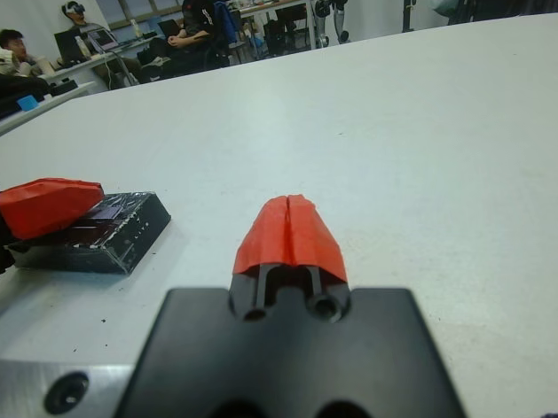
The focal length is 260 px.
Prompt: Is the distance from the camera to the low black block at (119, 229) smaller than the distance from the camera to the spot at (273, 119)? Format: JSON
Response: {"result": true}

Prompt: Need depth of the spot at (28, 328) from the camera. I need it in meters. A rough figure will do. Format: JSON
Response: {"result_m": 0.15}

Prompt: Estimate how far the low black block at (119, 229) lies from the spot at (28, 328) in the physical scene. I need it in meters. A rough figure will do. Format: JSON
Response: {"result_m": 0.07}

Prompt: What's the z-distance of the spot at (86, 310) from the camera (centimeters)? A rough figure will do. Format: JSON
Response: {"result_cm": 15}

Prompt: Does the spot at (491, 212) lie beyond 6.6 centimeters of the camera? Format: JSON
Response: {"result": true}

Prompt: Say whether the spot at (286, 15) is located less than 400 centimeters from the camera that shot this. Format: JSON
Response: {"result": true}

